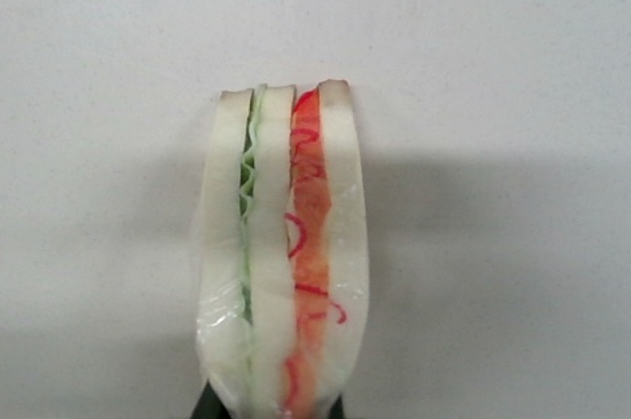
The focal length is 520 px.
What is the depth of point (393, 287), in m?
0.21
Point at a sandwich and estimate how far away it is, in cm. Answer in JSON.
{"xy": [281, 250], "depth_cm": 14.9}
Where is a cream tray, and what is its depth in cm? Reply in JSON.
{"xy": [528, 103], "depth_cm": 19.4}
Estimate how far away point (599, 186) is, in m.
0.20
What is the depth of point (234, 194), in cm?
16.1
